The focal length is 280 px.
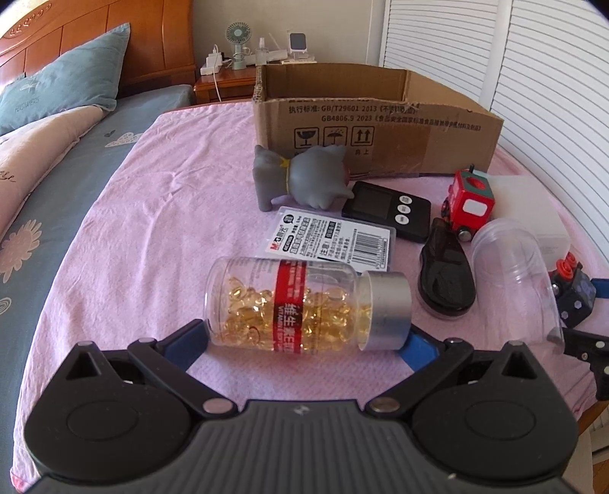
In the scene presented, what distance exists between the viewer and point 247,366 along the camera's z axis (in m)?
0.137

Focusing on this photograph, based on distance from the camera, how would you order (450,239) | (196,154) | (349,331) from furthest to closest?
(196,154), (450,239), (349,331)

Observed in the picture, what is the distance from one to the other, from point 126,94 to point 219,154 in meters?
0.986

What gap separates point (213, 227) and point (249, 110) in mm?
274

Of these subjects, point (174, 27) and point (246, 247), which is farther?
point (174, 27)

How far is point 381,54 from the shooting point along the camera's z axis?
3.504 feet

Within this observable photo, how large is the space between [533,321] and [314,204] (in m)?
0.186

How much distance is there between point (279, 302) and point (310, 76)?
15.81 inches

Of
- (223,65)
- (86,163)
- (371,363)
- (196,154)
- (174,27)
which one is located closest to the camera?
(371,363)

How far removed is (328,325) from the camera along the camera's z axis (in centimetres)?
11.8

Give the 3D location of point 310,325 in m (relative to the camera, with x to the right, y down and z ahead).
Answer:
(0.004, 0.030, 0.117)

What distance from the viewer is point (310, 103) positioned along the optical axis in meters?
0.196

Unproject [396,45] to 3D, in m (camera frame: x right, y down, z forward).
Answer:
(0.408, -0.909, 0.933)

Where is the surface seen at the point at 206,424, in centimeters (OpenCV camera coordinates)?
(-2.1, 3.7, 5.1)

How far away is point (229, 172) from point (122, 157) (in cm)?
39.7

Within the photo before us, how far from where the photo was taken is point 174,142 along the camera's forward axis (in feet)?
1.044

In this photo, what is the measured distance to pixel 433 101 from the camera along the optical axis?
1.121ft

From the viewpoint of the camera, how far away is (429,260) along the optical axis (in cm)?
17.4

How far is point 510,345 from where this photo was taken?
77mm

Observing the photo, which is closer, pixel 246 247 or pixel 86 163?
pixel 246 247

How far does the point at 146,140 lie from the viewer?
1.089 feet

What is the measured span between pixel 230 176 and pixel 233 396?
0.653 feet
